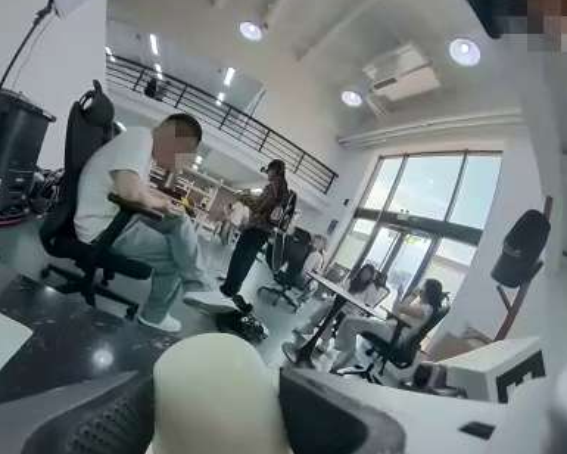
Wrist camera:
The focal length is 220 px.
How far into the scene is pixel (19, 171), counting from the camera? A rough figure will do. roughly 97 cm
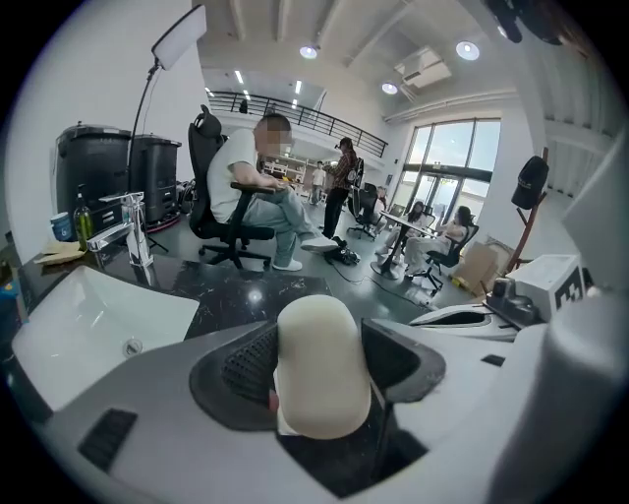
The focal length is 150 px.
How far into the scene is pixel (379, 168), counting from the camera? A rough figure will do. roughly 574 cm
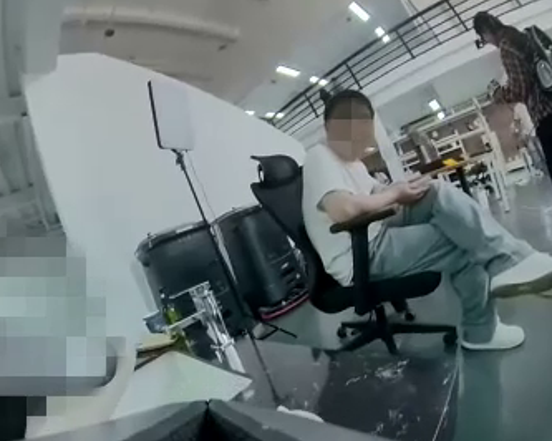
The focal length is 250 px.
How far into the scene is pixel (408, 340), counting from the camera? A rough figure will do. roughly 119 cm
